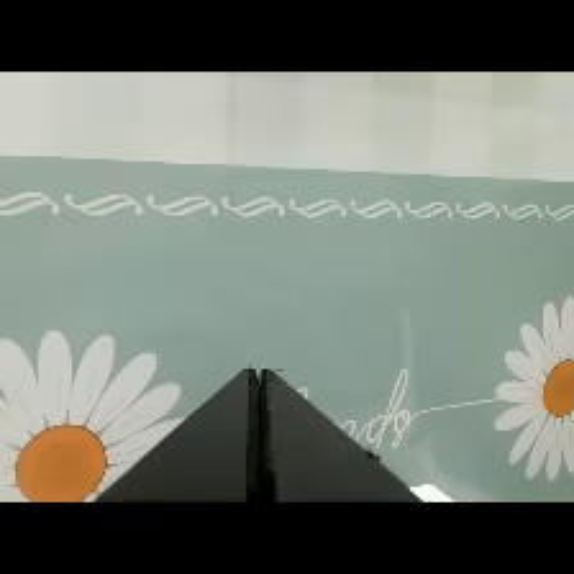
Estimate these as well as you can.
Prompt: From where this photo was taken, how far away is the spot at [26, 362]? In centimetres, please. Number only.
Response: 25.2

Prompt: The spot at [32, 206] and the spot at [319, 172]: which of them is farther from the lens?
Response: spot at [319, 172]

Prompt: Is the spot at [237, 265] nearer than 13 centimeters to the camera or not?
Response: no

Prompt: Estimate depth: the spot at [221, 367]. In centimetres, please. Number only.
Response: 29.0

